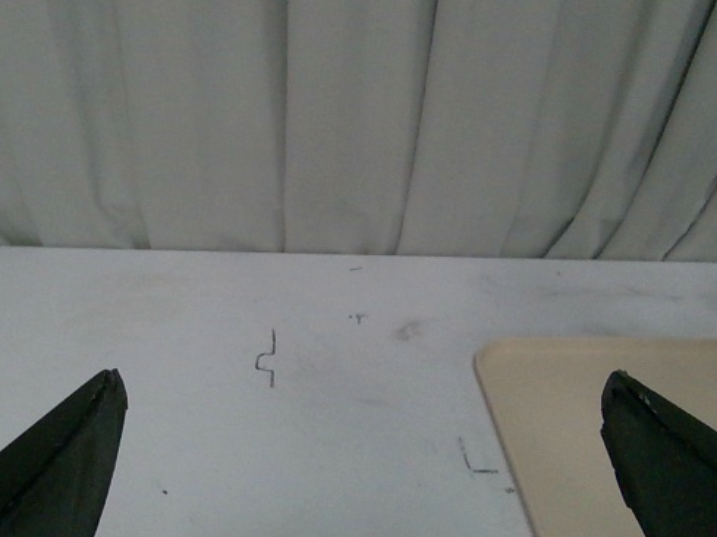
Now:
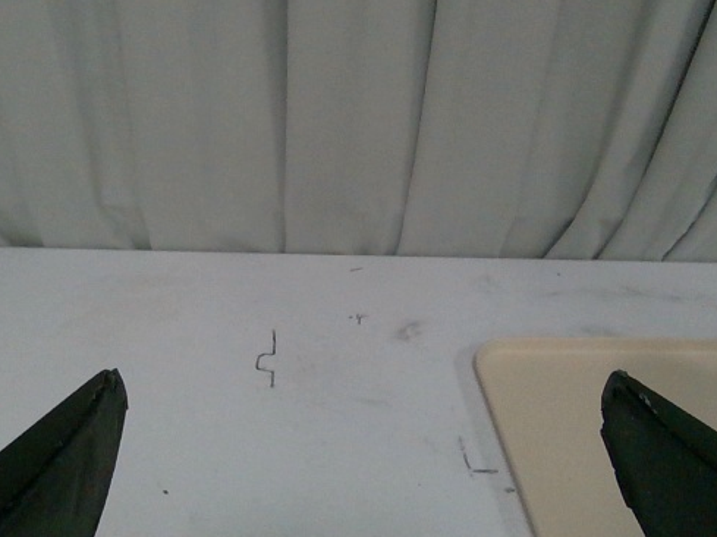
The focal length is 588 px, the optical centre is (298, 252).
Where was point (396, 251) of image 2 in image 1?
[396, 251]
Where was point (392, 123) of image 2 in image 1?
[392, 123]
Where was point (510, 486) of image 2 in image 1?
[511, 486]
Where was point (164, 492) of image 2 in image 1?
[164, 492]
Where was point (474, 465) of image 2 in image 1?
[474, 465]
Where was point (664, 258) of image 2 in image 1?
[664, 258]
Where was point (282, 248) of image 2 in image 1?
[282, 248]
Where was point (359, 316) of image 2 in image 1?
[359, 315]
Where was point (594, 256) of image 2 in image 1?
[594, 255]
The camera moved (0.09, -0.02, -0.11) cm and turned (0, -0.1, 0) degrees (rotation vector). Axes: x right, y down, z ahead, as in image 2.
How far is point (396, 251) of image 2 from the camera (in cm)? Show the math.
In image 1: (396, 251)
Lens distortion: small
Corrected for the turn = (396, 251) rotated by (0, 0.1, 0) degrees = (397, 251)
Disparity in x = 397 − 396 = 1 px, too small to triangulate
Estimated depth ≈ 62.2 cm
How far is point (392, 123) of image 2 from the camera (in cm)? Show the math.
In image 1: (392, 123)
Lens distortion: small
Corrected for the turn = (392, 123) rotated by (0, 0.1, 0) degrees = (393, 123)
Disparity in x = 393 − 392 = 1 px, too small to triangulate
Estimated depth ≈ 52.6 cm
